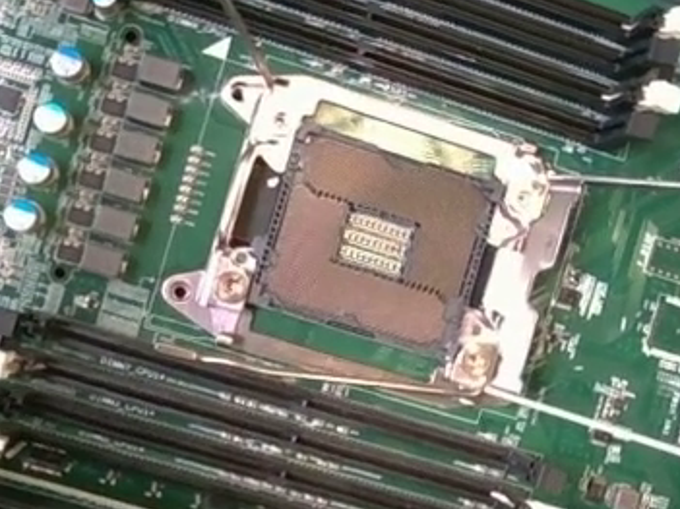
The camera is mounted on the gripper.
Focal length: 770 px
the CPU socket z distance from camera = 8 inches
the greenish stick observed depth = 8 inches
